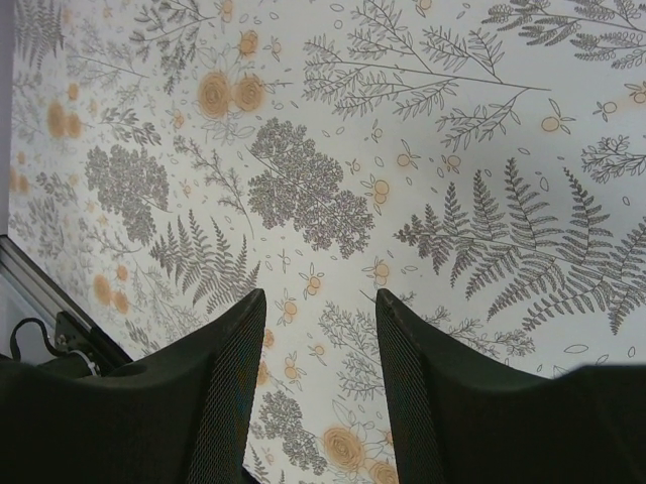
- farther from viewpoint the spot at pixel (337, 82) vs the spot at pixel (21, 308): spot at pixel (21, 308)
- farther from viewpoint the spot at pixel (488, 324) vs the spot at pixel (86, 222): spot at pixel (86, 222)
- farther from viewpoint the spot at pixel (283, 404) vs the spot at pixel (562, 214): spot at pixel (283, 404)
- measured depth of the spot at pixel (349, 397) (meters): 0.324
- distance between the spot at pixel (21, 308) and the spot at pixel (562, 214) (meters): 0.768
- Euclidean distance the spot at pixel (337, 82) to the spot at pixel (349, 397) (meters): 0.246
